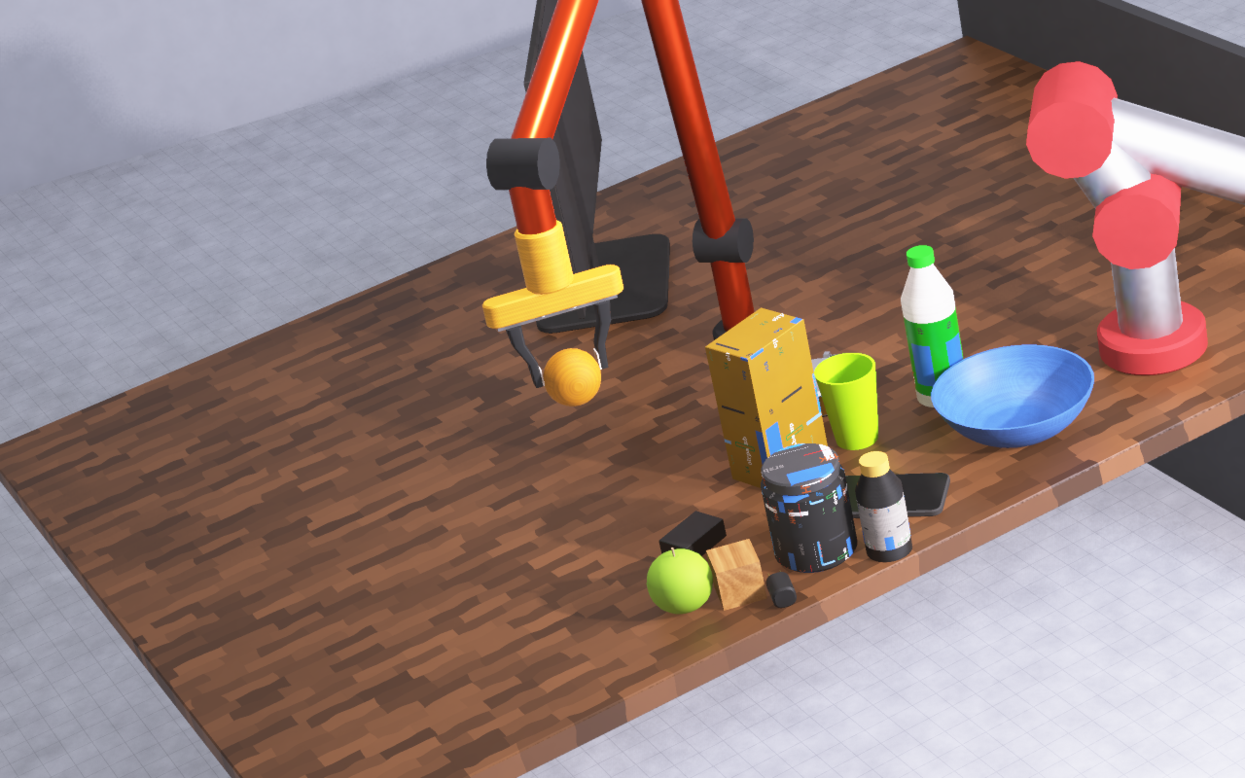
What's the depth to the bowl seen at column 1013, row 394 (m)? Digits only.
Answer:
3.15
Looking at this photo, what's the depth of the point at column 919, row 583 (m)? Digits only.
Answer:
3.94
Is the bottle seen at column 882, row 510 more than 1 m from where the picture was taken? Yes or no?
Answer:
yes
